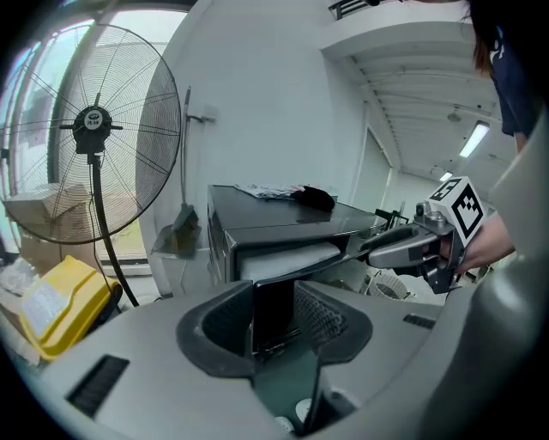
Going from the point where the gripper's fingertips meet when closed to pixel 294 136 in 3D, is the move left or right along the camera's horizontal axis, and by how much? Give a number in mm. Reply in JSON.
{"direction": "right", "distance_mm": 174}

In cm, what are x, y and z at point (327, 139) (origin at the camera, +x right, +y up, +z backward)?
(58.3, 82.6, -121.0)

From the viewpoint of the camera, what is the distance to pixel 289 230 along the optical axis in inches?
6.26

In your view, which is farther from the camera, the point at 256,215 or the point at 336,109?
the point at 336,109

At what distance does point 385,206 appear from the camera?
13.196 ft

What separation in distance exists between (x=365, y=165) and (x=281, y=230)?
2.961m

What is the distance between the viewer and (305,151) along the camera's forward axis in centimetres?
109.4

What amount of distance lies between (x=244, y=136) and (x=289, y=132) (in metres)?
0.389

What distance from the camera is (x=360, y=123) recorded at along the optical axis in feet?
5.043

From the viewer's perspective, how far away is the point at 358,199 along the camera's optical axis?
95.19 inches

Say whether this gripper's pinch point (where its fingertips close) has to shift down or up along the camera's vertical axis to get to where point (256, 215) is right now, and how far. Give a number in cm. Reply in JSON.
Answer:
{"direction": "up", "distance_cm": 5.6}

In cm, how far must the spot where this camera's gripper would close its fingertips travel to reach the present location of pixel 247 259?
4.5

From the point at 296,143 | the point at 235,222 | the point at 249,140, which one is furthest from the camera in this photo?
the point at 296,143

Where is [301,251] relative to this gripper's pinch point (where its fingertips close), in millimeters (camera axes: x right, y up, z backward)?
(28, 11, -45)

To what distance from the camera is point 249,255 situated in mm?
140

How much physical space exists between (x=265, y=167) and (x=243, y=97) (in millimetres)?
502

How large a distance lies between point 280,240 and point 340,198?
1.923m

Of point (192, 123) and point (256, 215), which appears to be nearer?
point (256, 215)

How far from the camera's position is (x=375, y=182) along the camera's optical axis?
2.925 metres

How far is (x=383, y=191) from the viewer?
389.0 centimetres

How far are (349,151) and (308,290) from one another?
2048 millimetres

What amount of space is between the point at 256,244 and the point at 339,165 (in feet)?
5.729

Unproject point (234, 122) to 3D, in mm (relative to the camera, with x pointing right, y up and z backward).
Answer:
(-237, 589, -688)

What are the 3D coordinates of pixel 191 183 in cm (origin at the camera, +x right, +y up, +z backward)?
(-47.4, 19.6, -67.7)

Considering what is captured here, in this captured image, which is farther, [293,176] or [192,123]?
[293,176]

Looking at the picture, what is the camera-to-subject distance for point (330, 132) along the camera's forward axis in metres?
1.206

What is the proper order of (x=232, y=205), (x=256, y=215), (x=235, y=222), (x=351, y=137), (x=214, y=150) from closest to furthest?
(x=235, y=222) < (x=256, y=215) < (x=232, y=205) < (x=214, y=150) < (x=351, y=137)
